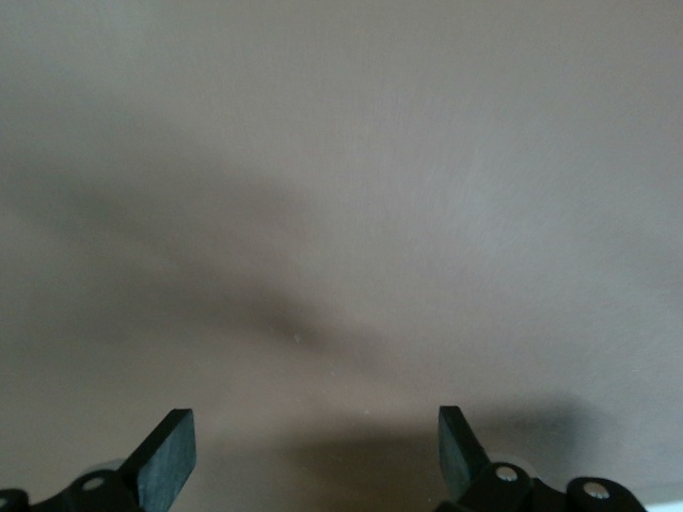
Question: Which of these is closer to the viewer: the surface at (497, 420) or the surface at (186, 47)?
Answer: surface at (186, 47)

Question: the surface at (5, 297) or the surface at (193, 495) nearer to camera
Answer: surface at (5, 297)

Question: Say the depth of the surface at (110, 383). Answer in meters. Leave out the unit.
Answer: 0.233

